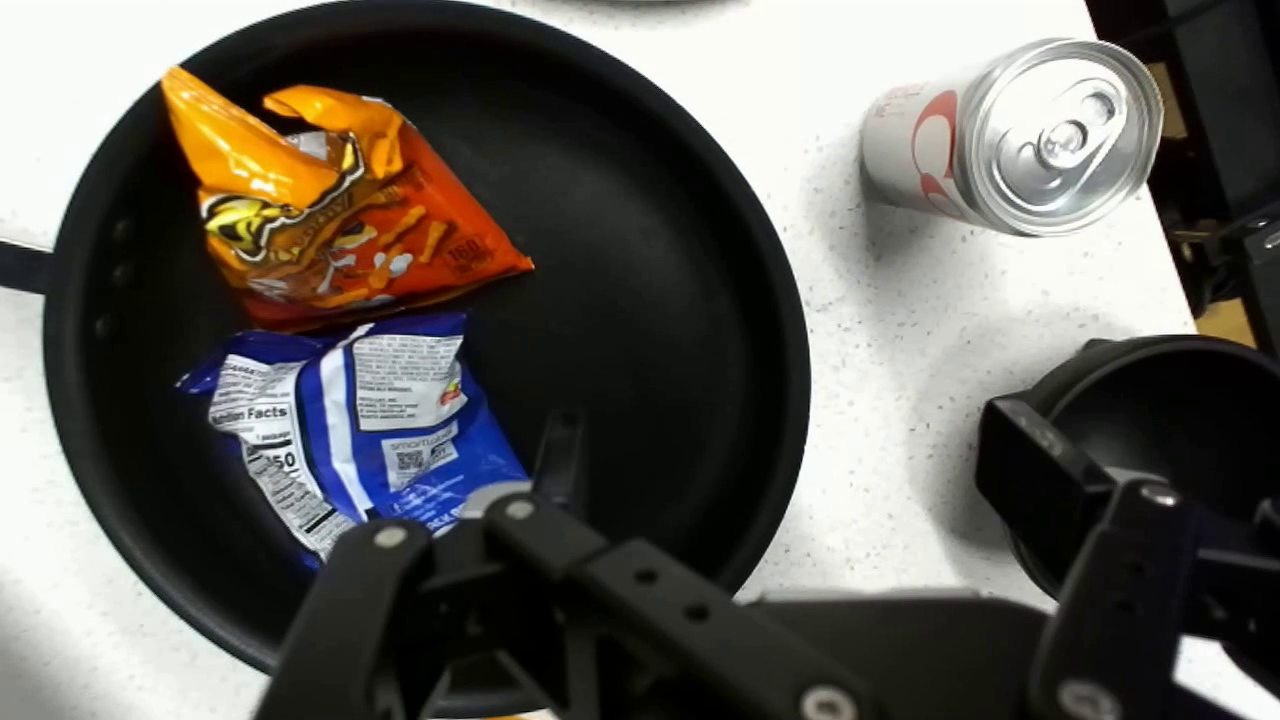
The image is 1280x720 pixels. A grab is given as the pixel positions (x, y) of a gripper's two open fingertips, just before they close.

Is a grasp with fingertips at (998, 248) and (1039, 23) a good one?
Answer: Yes

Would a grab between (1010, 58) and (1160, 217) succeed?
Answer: No

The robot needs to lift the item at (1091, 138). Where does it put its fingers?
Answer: [[997, 260], [1029, 8]]

